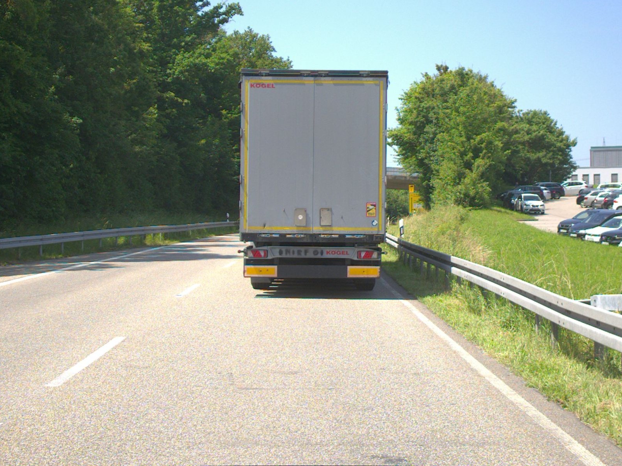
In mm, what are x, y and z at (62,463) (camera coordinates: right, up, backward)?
(-1498, -1384, -8028)

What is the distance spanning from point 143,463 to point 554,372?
5.58 m

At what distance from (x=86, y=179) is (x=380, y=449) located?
54.2m

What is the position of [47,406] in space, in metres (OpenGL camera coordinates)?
(-2.04, -1.34, -10.32)

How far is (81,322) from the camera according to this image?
18039mm

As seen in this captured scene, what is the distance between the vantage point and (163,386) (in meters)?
11.5

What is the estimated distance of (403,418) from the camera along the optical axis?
1007 cm

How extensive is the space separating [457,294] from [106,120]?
42.8m

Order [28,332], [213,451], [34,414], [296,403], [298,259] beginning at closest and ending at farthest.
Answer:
[213,451] → [34,414] → [296,403] → [28,332] → [298,259]

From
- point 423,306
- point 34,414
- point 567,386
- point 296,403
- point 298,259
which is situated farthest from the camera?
point 298,259

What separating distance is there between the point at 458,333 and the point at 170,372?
546cm

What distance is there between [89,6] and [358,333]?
4830 centimetres

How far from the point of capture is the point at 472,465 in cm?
817

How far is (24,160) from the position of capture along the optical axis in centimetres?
5041

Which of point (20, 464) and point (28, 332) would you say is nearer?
point (20, 464)

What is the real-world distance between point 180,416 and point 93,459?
5.95ft

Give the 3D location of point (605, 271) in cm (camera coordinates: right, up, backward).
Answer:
(838, -109, -3791)

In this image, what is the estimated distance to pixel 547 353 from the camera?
14.2 m

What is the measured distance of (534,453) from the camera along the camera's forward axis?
8667 mm

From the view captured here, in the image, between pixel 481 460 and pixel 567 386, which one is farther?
pixel 567 386

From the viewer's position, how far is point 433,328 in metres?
17.6

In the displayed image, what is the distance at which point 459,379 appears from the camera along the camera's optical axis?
1234 centimetres
